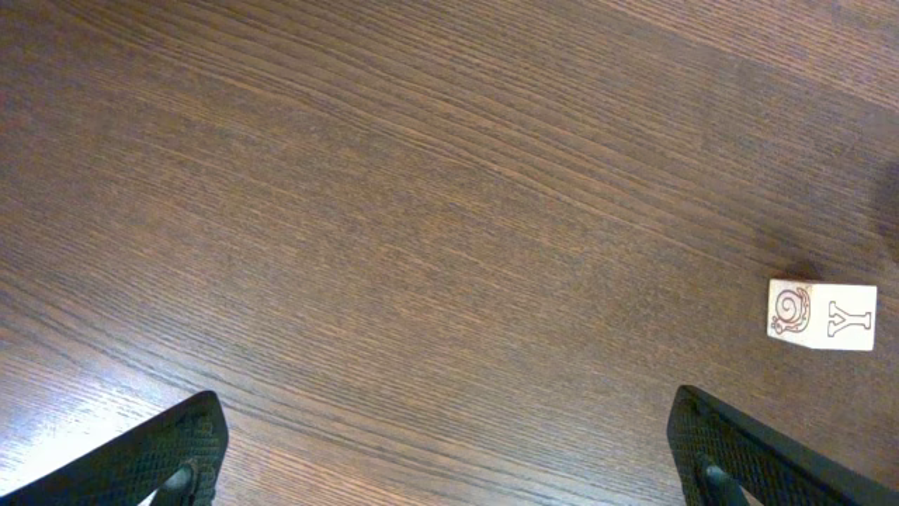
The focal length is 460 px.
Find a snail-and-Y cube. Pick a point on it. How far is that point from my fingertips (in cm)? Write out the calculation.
Where the fingertips would meet: at (446, 415), depth ≈ 9.5 cm
Snail-and-Y cube: at (822, 312), depth ≈ 21.0 cm
Ahead = object depth − fingertip depth = 21.0 − 9.5 = 11.5 cm
Right of the fingertips ≈ 17.4 cm
Down from the fingertips ≈ -0.7 cm
Distance = √(ahead² + right² + down²) = √(11.5² + 17.4² + (-0.7)²) = 20.9 cm
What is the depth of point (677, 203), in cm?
24.0
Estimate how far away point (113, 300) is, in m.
0.241
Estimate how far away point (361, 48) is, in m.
0.240
